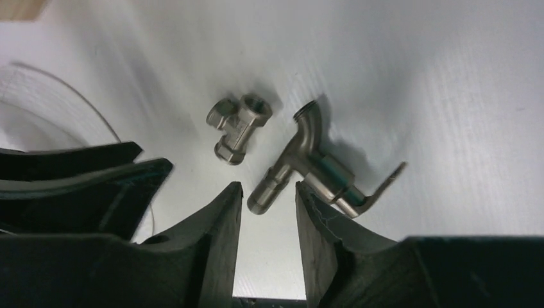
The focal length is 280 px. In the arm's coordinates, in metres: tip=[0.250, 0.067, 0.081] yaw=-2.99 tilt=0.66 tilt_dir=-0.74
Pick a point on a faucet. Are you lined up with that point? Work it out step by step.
Faucet: pixel (329, 178)
Spot straight below the gripper: (301, 153)
Gap right in the image ≈ 0.023 m
Gap up in the image ≈ -0.012 m
Image right, in the arm's axes = (cos(yaw), sin(yaw)) = (cos(-2.99), sin(-2.99)) = (-0.989, -0.151)
Image up, in the arm's axes = (-sin(yaw), cos(yaw)) = (0.151, -0.989)
Move = gap right · image right + gap up · image up = 0.023 · (-0.989, -0.151) + (-0.012) · (0.151, -0.989) = (-0.025, 0.008) m
Goal = tip + move = (0.250, 0.067) + (-0.025, 0.008) = (0.225, 0.075) m
Distance to move = √((-0.025)² + 0.008²) = 0.026 m
Lined up (within 0.02 m)? 0.026 ≥ 0.02, so no
